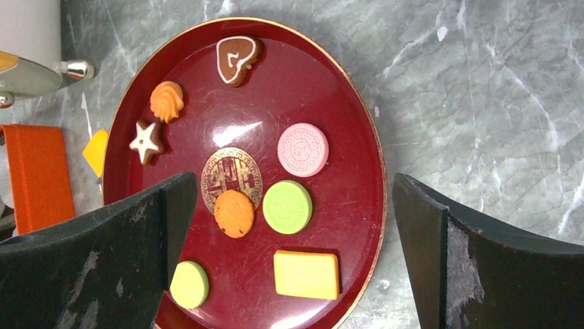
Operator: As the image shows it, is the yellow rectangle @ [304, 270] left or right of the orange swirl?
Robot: Right.
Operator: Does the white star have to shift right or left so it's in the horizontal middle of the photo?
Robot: Right.
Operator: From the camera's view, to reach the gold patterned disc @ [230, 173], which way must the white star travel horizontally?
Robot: Right.
